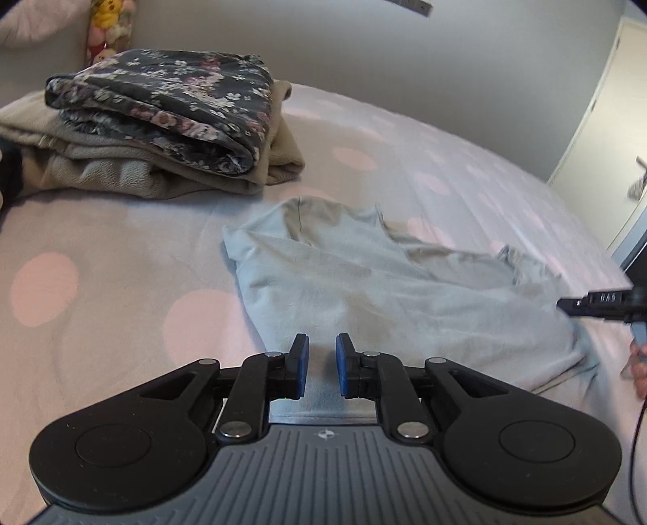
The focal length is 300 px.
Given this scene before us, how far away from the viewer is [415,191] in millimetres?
410

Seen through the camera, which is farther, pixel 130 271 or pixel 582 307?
pixel 582 307

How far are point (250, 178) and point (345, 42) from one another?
50.51 inches

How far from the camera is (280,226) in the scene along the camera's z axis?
0.767 feet

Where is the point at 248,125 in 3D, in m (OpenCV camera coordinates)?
(-0.069, -0.128, 0.240)

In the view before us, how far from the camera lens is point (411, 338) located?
0.211m

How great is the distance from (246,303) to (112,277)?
104 mm

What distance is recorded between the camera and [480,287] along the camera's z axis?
0.961 feet

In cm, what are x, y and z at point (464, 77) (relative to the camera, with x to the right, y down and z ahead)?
(72.1, -99.7, 121.0)

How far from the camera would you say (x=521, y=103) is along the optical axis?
1.277 meters

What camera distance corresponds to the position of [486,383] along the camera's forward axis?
76mm

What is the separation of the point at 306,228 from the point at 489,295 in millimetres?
195

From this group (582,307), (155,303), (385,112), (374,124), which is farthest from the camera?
(385,112)

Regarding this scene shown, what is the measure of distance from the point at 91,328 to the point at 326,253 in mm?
184

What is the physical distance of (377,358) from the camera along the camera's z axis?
10.3cm

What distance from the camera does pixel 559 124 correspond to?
1.325 meters

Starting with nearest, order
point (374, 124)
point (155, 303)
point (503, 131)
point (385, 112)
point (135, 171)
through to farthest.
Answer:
point (155, 303) < point (135, 171) < point (374, 124) < point (385, 112) < point (503, 131)

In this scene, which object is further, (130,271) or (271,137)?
(271,137)

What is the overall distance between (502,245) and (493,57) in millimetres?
1442

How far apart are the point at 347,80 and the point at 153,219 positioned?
1340mm

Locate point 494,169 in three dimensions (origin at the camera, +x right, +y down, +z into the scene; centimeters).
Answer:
(48.7, -28.7, 73.8)

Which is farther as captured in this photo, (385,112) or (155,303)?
(385,112)

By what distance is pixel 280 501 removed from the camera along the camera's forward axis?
0.040m
